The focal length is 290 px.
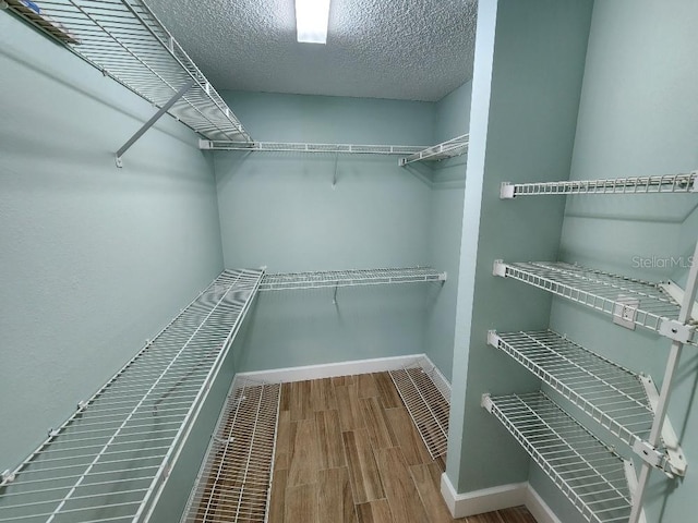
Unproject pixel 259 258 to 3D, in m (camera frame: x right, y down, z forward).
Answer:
(-0.67, -0.02, 2.16)

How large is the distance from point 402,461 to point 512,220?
4.85 feet

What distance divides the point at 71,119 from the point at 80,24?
0.24 meters

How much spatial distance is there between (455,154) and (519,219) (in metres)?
0.88

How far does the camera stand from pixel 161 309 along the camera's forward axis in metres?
1.19

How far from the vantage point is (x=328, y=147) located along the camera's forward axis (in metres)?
2.03

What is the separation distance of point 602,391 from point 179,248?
69.8 inches

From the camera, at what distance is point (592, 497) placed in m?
1.10

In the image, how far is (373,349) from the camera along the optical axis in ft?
8.21

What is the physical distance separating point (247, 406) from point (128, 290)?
1.50 m

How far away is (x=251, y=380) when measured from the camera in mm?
2334

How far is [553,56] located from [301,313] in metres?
2.05

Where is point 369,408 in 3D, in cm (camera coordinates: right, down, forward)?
(15, 107, 212)

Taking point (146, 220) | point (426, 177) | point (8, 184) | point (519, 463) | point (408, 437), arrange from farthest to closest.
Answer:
point (426, 177), point (408, 437), point (519, 463), point (146, 220), point (8, 184)

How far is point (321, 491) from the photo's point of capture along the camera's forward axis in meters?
1.53

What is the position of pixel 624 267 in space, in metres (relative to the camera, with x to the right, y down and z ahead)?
(0.89, 0.02, 0.94)

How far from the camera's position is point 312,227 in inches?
85.9

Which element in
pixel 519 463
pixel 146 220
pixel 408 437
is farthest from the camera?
pixel 408 437

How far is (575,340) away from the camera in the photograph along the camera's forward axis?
3.76 ft

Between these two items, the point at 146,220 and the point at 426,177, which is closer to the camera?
the point at 146,220

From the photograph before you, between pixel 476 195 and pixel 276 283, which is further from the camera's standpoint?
pixel 276 283

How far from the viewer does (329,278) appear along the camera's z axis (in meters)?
2.19

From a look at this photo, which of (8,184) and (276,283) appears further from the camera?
(276,283)
